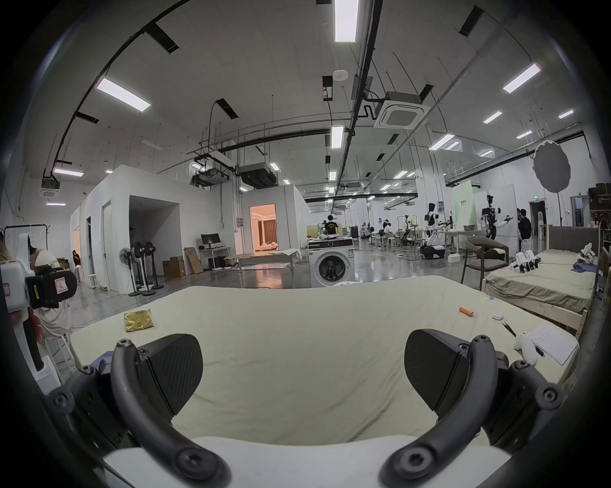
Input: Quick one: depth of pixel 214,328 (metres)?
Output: Maybe 0.657 metres.
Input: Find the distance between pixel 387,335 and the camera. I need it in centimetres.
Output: The depth is 52.4 centimetres.
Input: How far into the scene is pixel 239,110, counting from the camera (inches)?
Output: It's about 186.0 inches away.
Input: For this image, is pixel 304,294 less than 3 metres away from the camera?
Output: Yes
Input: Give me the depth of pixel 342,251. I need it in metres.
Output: The camera is 2.287 metres from pixel 342,251.
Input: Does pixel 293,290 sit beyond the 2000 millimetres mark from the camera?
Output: No
